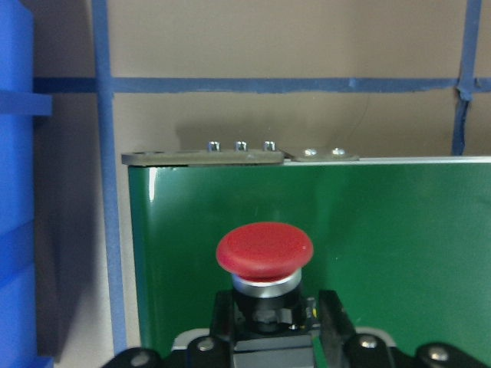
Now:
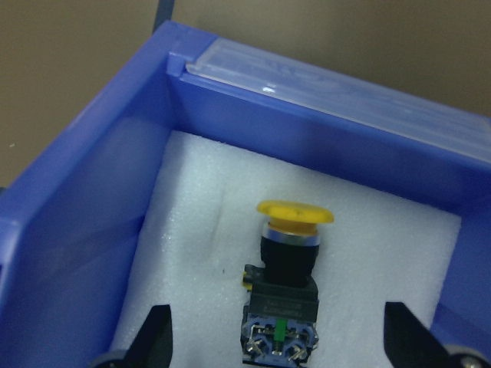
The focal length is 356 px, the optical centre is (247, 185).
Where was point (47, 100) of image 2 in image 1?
out of view
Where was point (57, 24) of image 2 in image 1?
out of view
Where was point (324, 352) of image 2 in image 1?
out of view
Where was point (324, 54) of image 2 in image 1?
out of view
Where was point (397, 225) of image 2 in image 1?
out of view
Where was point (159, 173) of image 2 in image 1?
out of view
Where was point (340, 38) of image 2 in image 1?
out of view
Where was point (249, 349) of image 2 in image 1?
out of view
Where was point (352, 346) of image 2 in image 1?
out of view
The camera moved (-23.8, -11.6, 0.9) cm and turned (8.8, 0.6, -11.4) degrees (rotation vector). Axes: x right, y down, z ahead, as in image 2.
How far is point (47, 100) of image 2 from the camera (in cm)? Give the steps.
Match in image 1: out of view, so can't triangulate
Estimated depth ≈ 22.4 cm
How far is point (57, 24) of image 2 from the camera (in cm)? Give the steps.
Match in image 1: out of view, so can't triangulate
Estimated depth ≈ 22.3 cm
